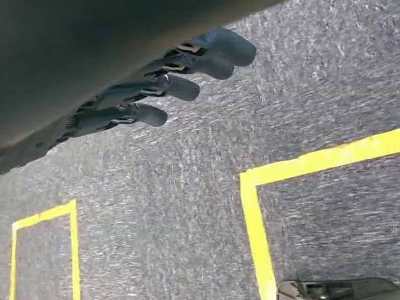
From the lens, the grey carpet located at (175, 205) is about 57.5 cm away.
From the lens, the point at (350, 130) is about 40.1 cm away.
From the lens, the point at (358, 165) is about 39.2 cm away.
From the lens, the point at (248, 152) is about 48.8 cm away.
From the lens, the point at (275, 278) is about 44.8 cm away.
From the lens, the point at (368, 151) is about 38.6 cm away.
